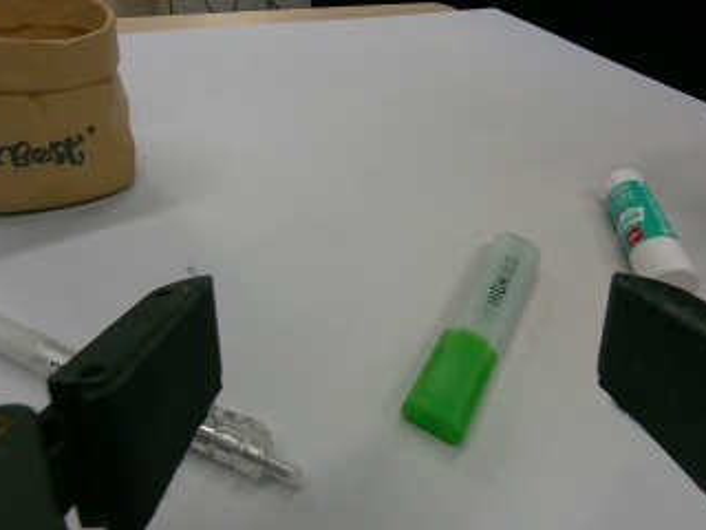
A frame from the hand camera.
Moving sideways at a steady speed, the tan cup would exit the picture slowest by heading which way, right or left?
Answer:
Right
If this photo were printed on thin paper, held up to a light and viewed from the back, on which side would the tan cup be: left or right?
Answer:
Right
